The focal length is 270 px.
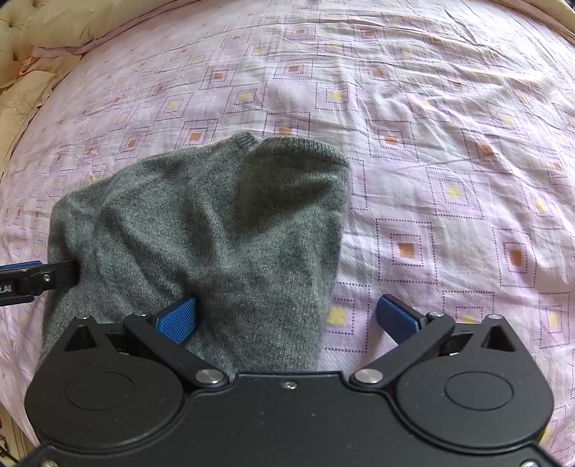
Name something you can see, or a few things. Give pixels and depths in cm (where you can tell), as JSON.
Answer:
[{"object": "cream bedding", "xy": [19, 52]}, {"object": "garment", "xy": [200, 222], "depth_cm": 14.2}, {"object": "bedsheet", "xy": [450, 179], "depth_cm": 15.9}]

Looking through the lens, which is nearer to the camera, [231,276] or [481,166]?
[231,276]

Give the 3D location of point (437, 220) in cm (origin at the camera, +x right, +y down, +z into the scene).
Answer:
(9.3, -0.8, 15.0)

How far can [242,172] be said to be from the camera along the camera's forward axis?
0.498ft

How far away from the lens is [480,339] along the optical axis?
0.064 meters

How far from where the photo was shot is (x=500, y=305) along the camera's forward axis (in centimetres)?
12.2

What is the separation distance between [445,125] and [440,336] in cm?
17.5

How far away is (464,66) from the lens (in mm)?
199

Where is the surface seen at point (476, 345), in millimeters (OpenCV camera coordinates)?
(56, 33, 61)

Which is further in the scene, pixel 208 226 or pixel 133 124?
pixel 133 124

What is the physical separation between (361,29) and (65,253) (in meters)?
0.367

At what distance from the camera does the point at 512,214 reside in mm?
139

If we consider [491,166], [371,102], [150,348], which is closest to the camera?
[150,348]

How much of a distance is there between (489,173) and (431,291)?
104 mm

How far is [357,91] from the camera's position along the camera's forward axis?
20.4cm

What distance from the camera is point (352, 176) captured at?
173 mm

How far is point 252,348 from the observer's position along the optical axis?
0.106 metres

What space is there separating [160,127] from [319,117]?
153mm
